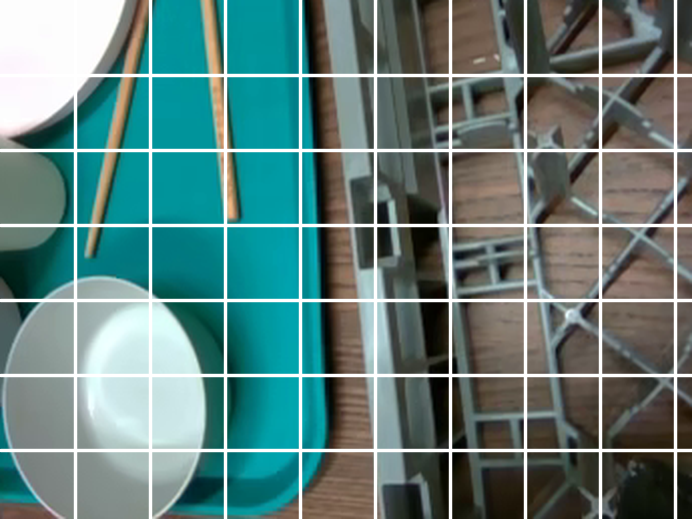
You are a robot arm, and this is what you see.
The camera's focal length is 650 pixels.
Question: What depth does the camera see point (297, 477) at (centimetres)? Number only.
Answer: 29.6

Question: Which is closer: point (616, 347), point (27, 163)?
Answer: point (616, 347)

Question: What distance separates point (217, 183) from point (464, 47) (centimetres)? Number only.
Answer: 14.0

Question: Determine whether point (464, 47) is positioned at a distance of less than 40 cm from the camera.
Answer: Yep

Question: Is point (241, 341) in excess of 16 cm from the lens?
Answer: Yep

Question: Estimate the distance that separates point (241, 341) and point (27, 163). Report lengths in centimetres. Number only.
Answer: 15.4

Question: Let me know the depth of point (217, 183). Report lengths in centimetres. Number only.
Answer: 33.9

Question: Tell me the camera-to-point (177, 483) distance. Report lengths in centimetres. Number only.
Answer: 30.8

